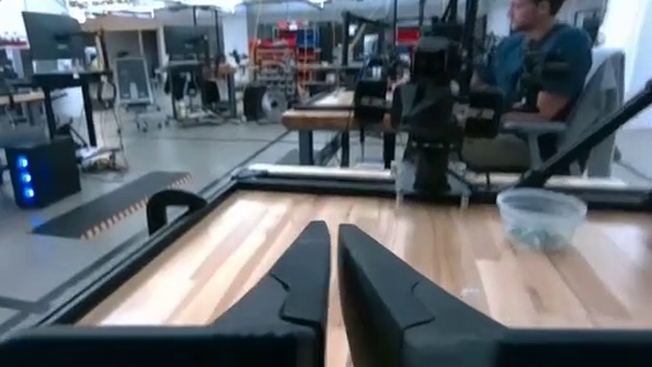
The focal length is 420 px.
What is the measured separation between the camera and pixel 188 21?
471.7cm

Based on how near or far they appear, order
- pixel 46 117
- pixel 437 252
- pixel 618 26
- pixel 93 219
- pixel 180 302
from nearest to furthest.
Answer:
pixel 180 302
pixel 437 252
pixel 93 219
pixel 46 117
pixel 618 26

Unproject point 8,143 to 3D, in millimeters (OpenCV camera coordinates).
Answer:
(-2446, -303, 3001)

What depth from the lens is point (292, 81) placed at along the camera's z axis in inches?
175.19

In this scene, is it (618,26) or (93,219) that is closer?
(93,219)

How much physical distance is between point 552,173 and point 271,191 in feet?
1.631

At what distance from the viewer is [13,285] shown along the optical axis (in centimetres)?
189.8

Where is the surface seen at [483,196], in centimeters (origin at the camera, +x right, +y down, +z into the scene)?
(26.5, 2.1, 71.7)

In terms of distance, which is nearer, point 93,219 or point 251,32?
point 93,219

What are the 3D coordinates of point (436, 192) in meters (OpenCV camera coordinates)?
(0.189, 0.015, 0.727)

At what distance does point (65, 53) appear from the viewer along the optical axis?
3225 millimetres

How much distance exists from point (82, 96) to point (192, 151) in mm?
1065

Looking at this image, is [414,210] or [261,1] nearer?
[414,210]

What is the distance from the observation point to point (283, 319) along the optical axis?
6.1 centimetres

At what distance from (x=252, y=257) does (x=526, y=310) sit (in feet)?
1.068

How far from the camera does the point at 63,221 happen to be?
2649 millimetres

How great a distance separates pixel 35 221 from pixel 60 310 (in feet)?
9.209

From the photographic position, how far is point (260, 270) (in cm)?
51.9

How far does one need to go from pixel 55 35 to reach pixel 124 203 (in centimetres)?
153.3

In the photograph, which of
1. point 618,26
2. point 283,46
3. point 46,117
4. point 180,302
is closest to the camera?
point 180,302

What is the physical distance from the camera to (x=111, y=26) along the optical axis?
4.483m

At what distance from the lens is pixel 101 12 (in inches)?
183.28

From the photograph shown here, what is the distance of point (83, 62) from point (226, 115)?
186.9 centimetres
